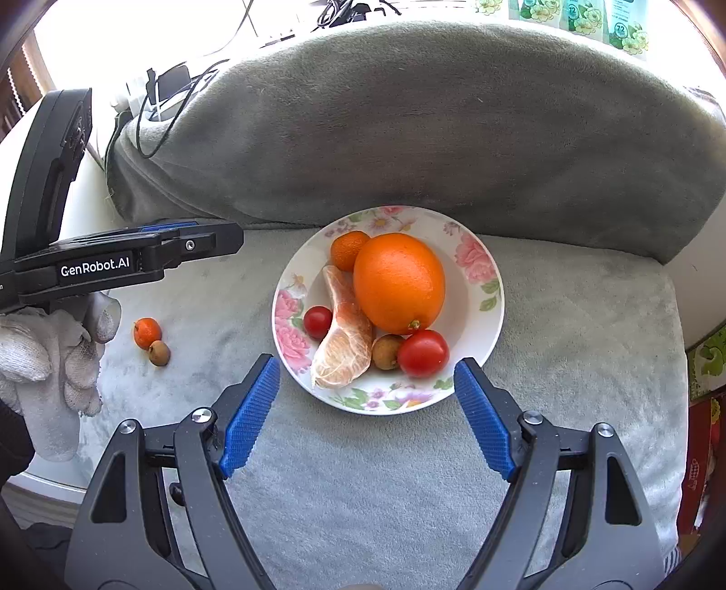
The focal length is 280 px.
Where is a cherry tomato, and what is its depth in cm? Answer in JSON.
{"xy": [318, 318], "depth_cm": 20.5}
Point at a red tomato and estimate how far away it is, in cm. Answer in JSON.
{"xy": [424, 351], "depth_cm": 16.4}
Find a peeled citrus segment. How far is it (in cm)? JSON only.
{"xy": [341, 359], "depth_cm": 16.7}
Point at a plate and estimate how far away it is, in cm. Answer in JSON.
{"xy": [470, 320], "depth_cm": 19.1}
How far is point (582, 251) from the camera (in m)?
0.21
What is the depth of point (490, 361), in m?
0.19
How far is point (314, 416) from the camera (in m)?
0.20
